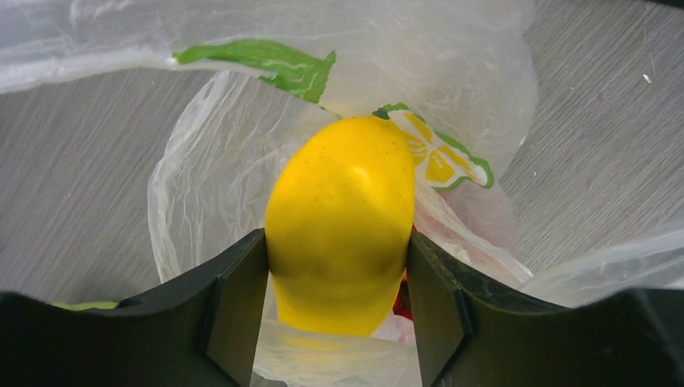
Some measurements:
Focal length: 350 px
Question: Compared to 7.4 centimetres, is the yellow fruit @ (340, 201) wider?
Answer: no

